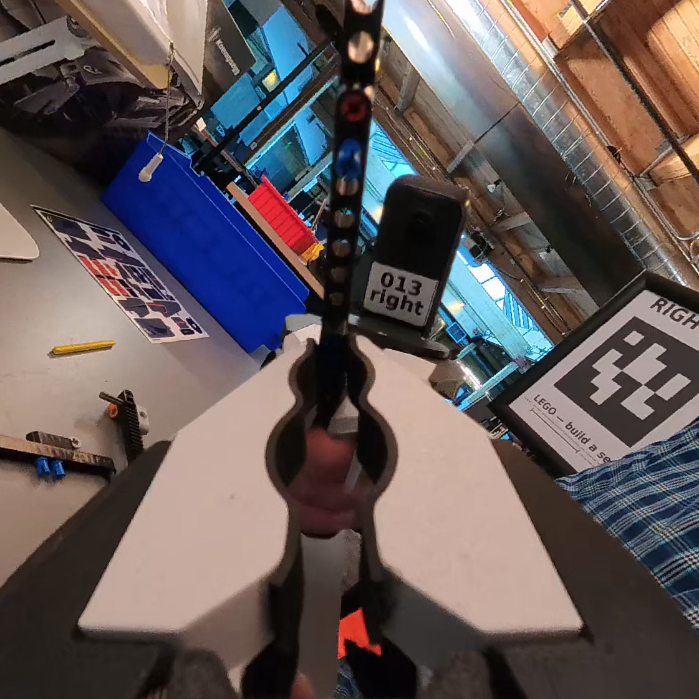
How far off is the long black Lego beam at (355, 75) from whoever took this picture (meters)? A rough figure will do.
From the viewpoint of this photo, the long black Lego beam at (355, 75) is 0.10 m away.
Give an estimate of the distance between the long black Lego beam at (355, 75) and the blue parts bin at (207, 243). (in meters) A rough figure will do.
The vector from the long black Lego beam at (355, 75) to the blue parts bin at (207, 243) has a length of 0.57 m.
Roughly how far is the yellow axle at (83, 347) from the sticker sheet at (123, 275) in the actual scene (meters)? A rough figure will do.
The distance separating the yellow axle at (83, 347) and the sticker sheet at (123, 275) is roughly 0.19 m.
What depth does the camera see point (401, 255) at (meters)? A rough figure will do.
The depth of point (401, 255) is 0.29 m.
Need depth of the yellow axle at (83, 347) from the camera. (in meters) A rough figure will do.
From the viewpoint of this photo, the yellow axle at (83, 347) is 0.33 m away.
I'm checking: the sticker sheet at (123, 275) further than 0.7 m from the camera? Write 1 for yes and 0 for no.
0
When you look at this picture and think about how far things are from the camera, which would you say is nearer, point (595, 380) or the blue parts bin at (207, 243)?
Of the two, point (595, 380) and the blue parts bin at (207, 243), the one nearest the camera is the blue parts bin at (207, 243).
